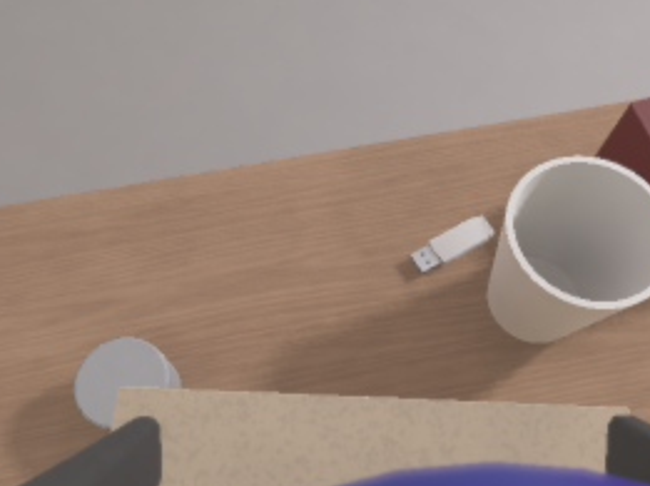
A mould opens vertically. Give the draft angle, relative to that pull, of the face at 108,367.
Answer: Around 90 deg.
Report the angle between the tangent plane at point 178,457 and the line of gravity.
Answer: Around 90 deg.
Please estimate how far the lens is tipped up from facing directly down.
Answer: Around 27 deg.
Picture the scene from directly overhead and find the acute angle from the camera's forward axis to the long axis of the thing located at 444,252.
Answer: Around 62 deg.
